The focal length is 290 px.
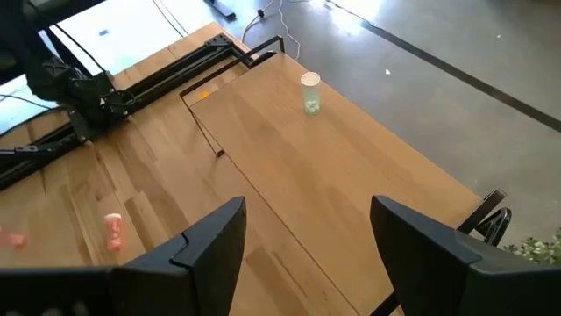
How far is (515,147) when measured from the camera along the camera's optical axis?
1.44m

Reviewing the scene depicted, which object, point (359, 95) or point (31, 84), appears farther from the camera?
point (359, 95)

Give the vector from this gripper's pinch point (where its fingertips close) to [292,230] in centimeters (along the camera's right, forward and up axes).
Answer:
(-0.3, 23.5, -6.8)

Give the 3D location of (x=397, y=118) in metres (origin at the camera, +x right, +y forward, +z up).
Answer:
(0.634, 1.626, 0.232)

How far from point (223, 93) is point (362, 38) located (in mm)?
1842

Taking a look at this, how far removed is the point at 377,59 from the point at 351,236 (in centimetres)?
182.7

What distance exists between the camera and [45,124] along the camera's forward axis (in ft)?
2.34

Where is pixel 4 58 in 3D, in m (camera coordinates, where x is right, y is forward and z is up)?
(-0.506, 0.511, 0.180)

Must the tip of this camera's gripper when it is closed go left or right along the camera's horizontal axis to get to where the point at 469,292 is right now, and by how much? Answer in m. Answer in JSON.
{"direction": "right", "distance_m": 0.027}

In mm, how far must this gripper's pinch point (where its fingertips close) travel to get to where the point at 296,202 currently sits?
257

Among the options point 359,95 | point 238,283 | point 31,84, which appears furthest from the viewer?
point 359,95

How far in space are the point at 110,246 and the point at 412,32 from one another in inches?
86.42

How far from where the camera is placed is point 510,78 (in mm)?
1686

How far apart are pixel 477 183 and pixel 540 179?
0.948ft

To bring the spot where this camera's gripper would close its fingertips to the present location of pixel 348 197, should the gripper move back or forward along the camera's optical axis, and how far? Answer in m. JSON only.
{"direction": "forward", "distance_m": 0.250}

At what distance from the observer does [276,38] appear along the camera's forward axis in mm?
513

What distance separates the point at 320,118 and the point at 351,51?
1736mm

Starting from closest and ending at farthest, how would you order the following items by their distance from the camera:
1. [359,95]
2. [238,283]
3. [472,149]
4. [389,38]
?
[238,283]
[472,149]
[359,95]
[389,38]

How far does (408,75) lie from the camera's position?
179.4cm

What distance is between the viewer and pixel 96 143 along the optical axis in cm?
66.0

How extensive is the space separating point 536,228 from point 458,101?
0.76 meters

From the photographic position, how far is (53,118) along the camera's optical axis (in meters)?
0.72

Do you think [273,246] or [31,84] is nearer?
[273,246]

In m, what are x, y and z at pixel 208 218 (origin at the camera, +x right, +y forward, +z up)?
(-0.023, 0.085, -0.018)

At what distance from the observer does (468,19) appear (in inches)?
78.86

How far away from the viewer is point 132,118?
691 mm

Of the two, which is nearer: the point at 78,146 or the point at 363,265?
the point at 363,265
